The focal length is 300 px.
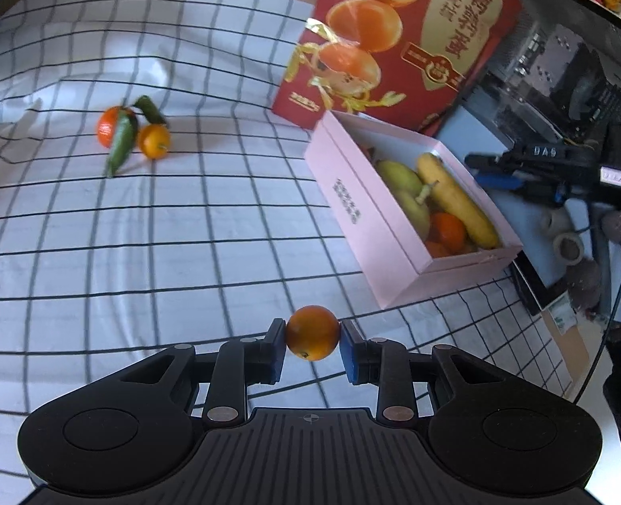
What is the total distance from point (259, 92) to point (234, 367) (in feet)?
1.231

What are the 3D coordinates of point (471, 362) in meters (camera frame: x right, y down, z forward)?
(0.050, 0.034, 0.079)

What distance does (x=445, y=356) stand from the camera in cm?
8.5

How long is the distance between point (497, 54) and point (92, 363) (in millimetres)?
662

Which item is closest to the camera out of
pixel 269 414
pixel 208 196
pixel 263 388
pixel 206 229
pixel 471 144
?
pixel 269 414

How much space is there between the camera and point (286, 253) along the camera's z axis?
0.239 metres

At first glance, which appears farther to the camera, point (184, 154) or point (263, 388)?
point (184, 154)

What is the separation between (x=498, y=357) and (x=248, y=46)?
0.494 metres

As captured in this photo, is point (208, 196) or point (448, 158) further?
point (448, 158)

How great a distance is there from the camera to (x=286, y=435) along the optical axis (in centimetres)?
5.5

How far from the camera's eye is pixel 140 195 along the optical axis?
21.8 cm

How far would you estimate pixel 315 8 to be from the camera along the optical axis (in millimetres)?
271

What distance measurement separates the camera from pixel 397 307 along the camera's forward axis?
9.75 inches

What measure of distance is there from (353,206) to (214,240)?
12.3cm

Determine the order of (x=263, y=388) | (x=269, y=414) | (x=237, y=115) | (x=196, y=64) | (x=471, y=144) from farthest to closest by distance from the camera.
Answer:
(x=471, y=144) > (x=237, y=115) > (x=196, y=64) > (x=263, y=388) > (x=269, y=414)

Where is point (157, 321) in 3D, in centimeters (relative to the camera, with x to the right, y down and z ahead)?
(-9.5, 4.3, 16.6)

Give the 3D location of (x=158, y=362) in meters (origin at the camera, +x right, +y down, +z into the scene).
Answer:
(-0.048, 0.035, 0.081)

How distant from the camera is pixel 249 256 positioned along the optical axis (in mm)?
224

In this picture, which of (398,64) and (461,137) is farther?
(461,137)

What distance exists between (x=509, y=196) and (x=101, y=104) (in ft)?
1.741

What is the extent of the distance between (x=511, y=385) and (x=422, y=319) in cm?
19.3

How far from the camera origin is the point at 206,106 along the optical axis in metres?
0.321

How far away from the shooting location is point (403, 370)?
79 millimetres
